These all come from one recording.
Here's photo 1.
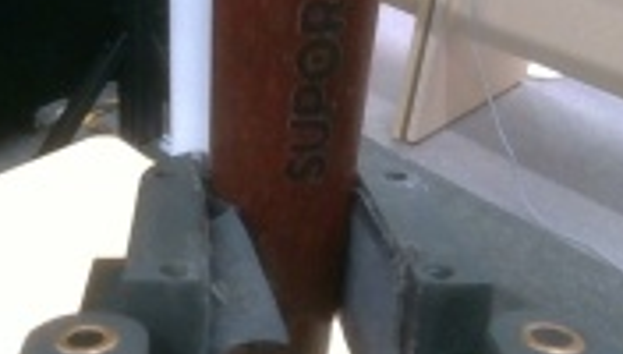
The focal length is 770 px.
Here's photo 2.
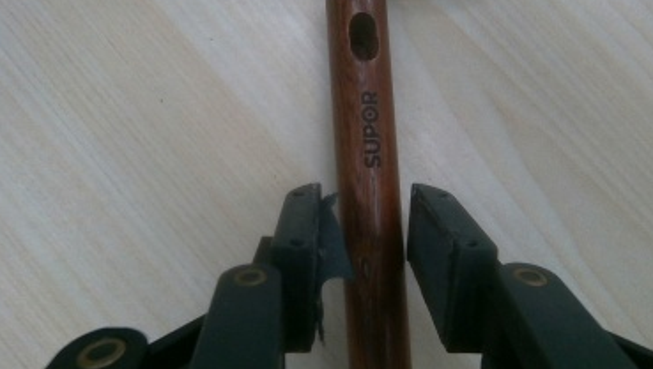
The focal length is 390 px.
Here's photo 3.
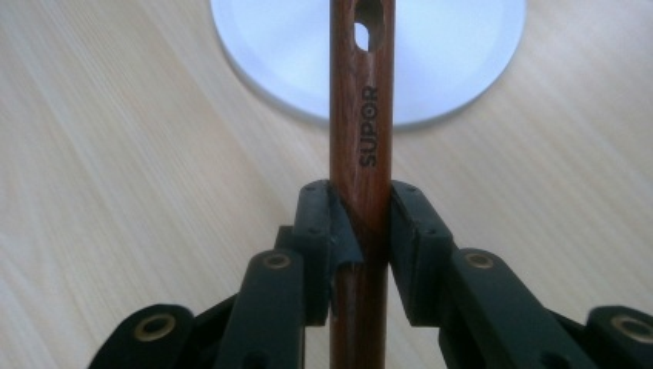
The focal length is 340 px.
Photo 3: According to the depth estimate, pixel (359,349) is 9.2cm from the camera.
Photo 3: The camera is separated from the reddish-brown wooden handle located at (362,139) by 9.0cm.
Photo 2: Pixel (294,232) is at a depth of 7.7cm.
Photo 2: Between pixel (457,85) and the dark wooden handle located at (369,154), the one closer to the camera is the dark wooden handle located at (369,154).
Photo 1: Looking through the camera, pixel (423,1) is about 169.4cm away.
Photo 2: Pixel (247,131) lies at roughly 12.7cm from the camera.
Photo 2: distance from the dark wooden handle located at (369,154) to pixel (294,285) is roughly 3.9cm
